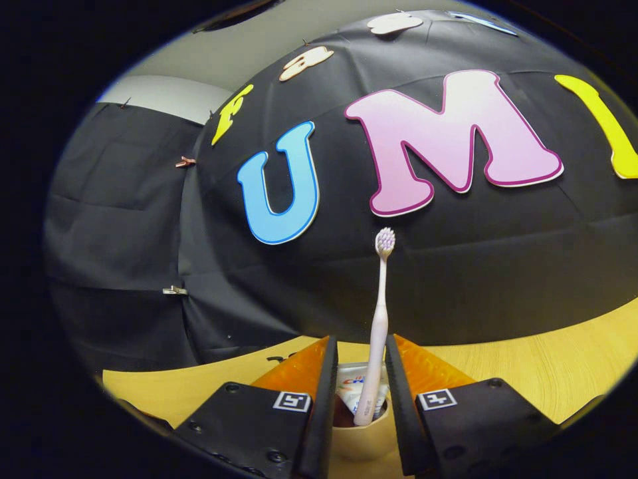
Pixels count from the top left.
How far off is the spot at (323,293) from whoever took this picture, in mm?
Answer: 515 mm.
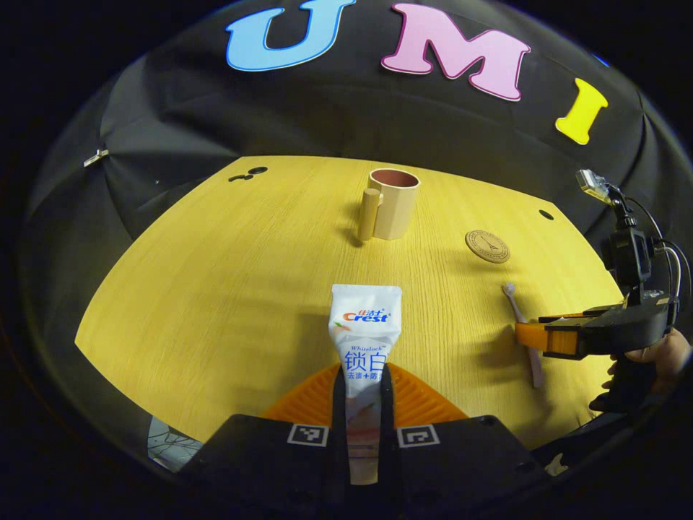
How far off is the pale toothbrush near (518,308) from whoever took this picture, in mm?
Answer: 261 mm.
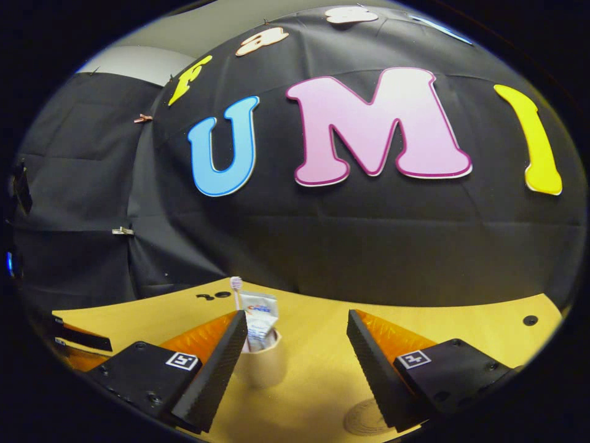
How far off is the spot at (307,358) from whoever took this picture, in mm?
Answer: 240 mm.
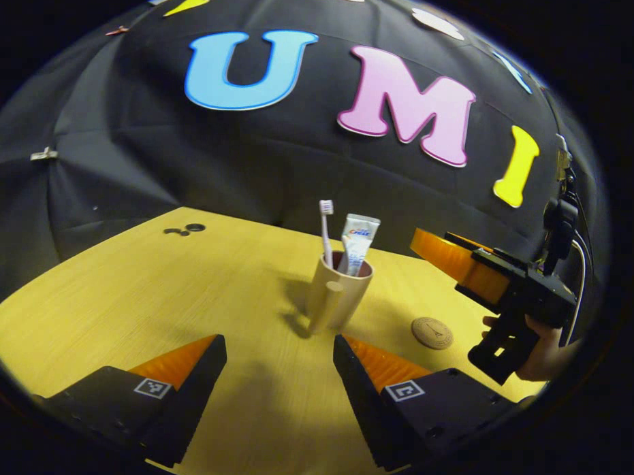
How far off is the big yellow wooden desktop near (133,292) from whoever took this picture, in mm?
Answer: 221 mm.
